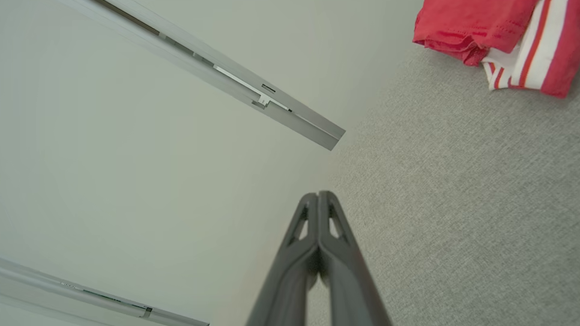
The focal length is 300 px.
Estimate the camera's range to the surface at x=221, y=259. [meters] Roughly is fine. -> I'd say 1.09 meters.
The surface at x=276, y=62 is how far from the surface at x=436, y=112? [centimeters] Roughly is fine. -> Around 52 centimeters.
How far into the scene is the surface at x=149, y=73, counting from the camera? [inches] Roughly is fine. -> The surface at x=149, y=73 sits about 30 inches away.
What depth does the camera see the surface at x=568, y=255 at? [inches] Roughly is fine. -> Estimated at 5 inches.
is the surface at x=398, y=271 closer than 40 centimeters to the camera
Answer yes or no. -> yes
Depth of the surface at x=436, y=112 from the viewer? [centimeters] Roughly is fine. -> I'd say 28 centimeters.
